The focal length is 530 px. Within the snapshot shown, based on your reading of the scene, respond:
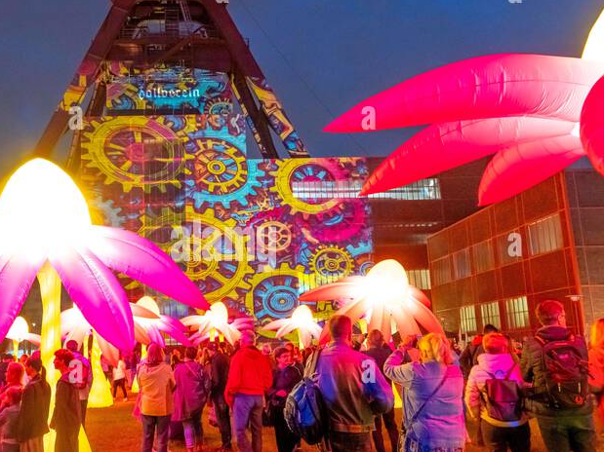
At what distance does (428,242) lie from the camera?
1282 inches

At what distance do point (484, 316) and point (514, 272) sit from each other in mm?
3185

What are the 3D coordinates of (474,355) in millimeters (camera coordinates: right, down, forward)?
(3685, 2877, 12102)

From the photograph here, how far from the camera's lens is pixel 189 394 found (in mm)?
7596

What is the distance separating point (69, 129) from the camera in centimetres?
3489

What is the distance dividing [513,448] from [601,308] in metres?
18.7

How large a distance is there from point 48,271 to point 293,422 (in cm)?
417

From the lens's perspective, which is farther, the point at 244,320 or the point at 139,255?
the point at 244,320

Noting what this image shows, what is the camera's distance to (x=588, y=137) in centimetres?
282

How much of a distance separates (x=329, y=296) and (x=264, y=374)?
420 cm

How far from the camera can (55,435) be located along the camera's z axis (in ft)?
18.8

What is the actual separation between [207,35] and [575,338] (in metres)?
37.2

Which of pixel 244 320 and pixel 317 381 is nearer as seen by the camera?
pixel 317 381

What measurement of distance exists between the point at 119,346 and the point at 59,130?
3344 cm

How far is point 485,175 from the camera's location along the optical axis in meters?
4.79

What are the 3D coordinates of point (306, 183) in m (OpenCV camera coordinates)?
(0.06, -2.25, 30.70)

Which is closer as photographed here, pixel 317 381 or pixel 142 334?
pixel 317 381

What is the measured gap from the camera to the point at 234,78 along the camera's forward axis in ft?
129

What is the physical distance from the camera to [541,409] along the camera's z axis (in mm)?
4497

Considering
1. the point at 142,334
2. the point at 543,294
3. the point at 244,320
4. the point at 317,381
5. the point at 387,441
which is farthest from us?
the point at 543,294

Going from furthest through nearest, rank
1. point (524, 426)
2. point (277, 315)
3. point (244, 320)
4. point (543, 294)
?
point (277, 315) > point (543, 294) > point (244, 320) > point (524, 426)

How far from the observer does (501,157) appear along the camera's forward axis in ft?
14.8

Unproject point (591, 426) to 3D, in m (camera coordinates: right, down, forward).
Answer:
(2.24, 1.60, 4.41)
